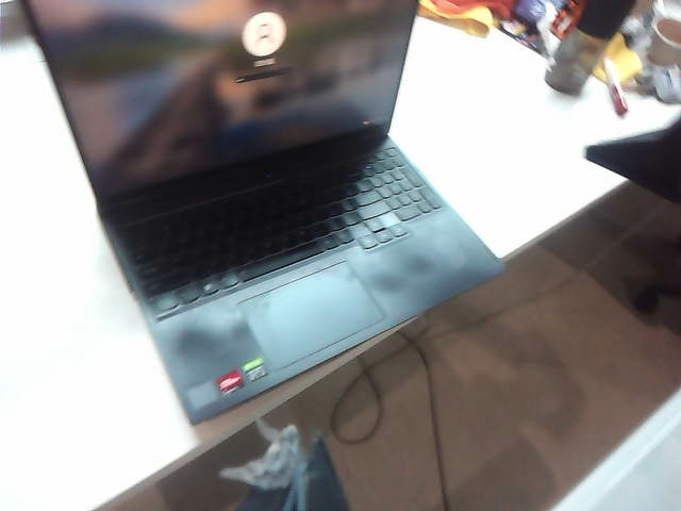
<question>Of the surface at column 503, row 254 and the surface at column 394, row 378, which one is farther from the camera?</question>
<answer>the surface at column 394, row 378</answer>
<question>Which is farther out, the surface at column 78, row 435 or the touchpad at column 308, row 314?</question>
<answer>the touchpad at column 308, row 314</answer>
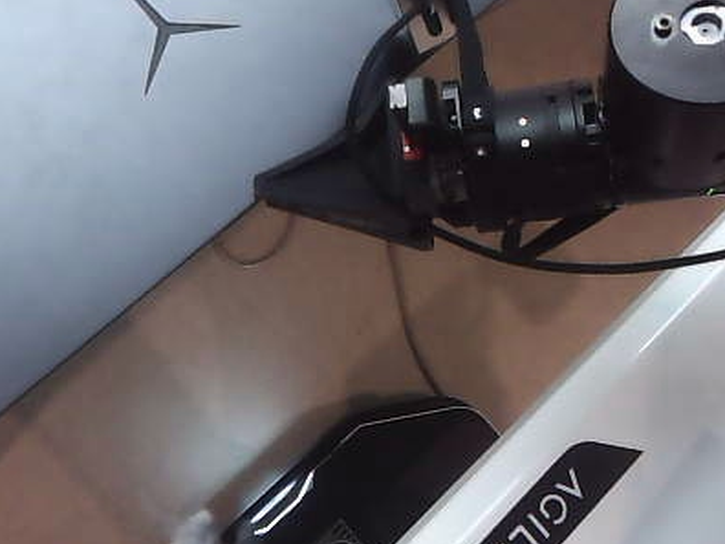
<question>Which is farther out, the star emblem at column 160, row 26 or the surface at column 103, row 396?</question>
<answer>the surface at column 103, row 396</answer>
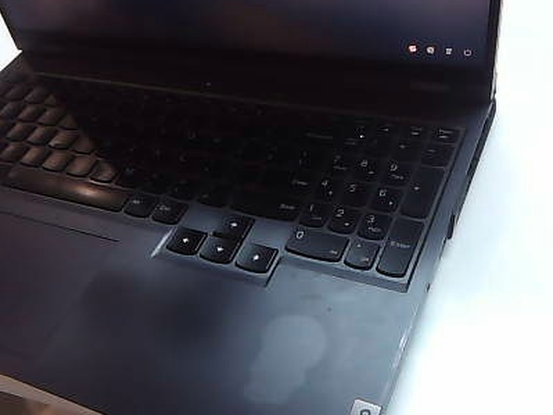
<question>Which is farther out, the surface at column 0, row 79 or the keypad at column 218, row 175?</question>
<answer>the surface at column 0, row 79</answer>
